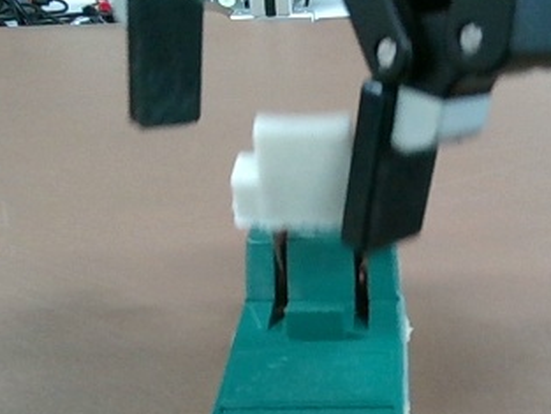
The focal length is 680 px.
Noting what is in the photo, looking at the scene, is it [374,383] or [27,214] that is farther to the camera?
[27,214]

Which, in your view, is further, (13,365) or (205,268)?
(205,268)

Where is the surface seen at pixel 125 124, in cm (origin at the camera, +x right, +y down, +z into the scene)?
(-8.8, -4.8, 43.7)

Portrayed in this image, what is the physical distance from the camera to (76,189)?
0.349 m

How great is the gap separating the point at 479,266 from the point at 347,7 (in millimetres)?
135

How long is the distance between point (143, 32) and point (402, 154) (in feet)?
0.304

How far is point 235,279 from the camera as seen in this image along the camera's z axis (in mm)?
259

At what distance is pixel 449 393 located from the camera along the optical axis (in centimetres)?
18.9

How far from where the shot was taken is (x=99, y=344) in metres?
0.229

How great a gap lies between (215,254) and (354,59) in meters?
0.315

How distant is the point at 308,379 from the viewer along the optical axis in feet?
0.508

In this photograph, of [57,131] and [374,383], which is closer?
[374,383]

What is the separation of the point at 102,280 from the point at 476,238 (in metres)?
0.147

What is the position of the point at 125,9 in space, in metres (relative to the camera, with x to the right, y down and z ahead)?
(-0.042, -0.056, 0.214)

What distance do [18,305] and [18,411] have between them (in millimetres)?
61

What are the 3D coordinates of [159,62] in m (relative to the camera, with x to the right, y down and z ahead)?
(-0.033, -0.042, 0.213)

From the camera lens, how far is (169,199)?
33.0cm

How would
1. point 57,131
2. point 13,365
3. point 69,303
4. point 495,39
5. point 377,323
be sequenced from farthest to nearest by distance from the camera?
point 57,131 → point 69,303 → point 13,365 → point 377,323 → point 495,39

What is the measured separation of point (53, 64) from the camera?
0.588 m

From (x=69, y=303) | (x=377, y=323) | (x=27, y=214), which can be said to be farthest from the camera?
(x=27, y=214)

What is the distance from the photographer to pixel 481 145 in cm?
36.8

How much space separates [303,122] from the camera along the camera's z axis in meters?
0.163
